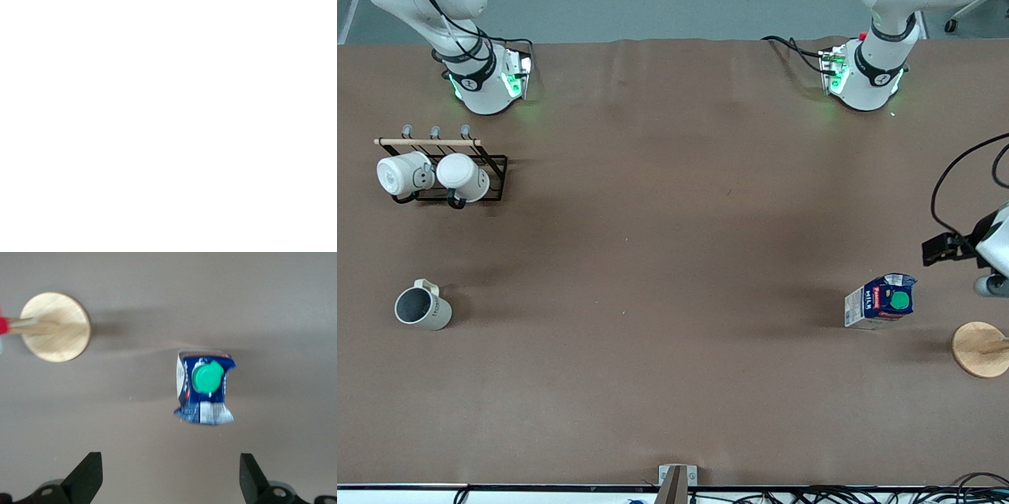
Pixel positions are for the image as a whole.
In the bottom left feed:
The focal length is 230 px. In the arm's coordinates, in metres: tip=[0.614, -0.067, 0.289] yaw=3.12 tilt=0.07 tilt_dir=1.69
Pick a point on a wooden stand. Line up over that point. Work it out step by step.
Wooden stand: at (55, 326)
Spot straight below the gripper: (179, 387)
Offset right in the image ≈ -0.213 m
Offset up in the image ≈ 0.121 m
Image right, in the arm's axes = (cos(yaw), sin(yaw)) = (cos(3.12), sin(3.12)) = (-1.000, 0.022)
Image up, in the arm's axes = (-sin(yaw), cos(yaw)) = (-0.022, -1.000)
Move = offset right * image right + offset up * image up = -0.213 * (-1.000, 0.022) + 0.121 * (-0.022, -1.000) = (0.210, -0.126) m
Target = tip + move = (0.614, -0.067) + (0.210, -0.126) = (0.824, -0.193) m
Length of the move = sqrt(0.210^2 + (-0.126)^2) = 0.245 m
Lined up to begin with (within 0.02 m)? 0.245 >= 0.02, so no
